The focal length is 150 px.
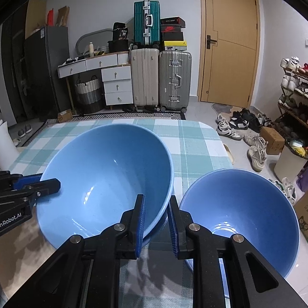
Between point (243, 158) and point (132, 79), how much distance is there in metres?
1.558

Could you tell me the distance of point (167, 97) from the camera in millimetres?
1770

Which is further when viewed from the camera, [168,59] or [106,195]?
[168,59]

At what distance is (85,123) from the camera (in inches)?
21.11

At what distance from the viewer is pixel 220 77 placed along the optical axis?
6.880 ft

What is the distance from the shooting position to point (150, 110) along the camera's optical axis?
1.891 meters

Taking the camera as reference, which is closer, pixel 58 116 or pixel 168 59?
pixel 168 59

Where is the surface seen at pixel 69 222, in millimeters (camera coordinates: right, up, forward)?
(-117, -92, 158)

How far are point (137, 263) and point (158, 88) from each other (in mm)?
1848

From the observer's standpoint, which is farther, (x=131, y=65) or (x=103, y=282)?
(x=131, y=65)

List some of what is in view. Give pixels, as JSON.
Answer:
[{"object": "teal suitcase", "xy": [146, 23]}, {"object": "black bag", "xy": [120, 35]}]

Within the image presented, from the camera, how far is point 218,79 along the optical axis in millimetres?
2131

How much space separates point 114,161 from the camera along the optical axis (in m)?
0.232

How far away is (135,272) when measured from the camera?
0.169 m

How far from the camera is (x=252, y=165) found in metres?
1.037

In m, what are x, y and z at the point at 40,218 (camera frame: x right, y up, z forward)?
(-0.139, -0.075, 0.122)

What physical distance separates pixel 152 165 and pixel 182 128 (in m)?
0.341

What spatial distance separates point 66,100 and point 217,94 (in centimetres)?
260.2
